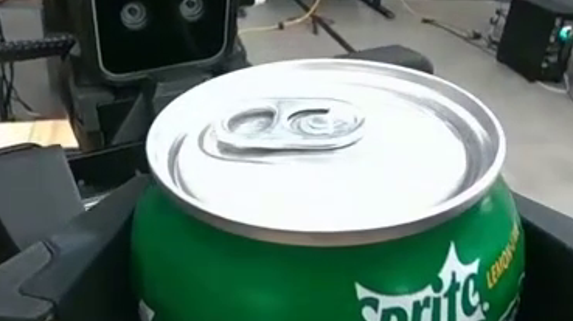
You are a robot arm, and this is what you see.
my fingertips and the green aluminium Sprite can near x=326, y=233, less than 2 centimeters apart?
no
